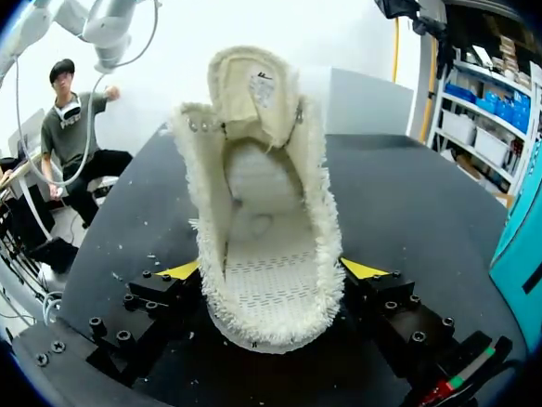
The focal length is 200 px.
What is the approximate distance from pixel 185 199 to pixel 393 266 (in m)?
0.20

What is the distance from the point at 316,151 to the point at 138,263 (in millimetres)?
151

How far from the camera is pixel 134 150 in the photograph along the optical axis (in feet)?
4.33

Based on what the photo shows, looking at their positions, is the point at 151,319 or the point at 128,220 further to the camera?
the point at 128,220

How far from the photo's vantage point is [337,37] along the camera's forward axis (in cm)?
113.5

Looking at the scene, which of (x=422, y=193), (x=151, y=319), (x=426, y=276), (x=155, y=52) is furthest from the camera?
(x=155, y=52)

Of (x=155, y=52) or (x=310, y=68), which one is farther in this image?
(x=155, y=52)

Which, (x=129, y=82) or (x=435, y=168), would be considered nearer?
(x=435, y=168)

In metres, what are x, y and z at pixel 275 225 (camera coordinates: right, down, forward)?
(0.003, 0.016, 0.147)

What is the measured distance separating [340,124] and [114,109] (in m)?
1.64

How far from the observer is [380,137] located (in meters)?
0.39

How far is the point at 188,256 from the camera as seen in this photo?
0.445ft

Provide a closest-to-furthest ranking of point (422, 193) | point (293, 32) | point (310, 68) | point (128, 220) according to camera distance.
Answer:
point (128, 220), point (422, 193), point (310, 68), point (293, 32)

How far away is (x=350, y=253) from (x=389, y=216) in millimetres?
72

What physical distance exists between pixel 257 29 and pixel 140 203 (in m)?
1.53

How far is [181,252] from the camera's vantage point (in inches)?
5.42

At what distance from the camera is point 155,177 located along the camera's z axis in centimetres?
23.1

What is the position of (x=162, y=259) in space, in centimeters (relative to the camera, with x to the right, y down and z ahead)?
(-8.2, 4.4, 13.0)

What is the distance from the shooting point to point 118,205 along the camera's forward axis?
0.590ft

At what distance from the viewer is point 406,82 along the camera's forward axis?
4.371 feet

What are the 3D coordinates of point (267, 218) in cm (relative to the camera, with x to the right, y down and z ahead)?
(-0.3, 1.2, 15.3)

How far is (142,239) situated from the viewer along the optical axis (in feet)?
0.47

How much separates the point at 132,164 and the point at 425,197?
0.45 metres
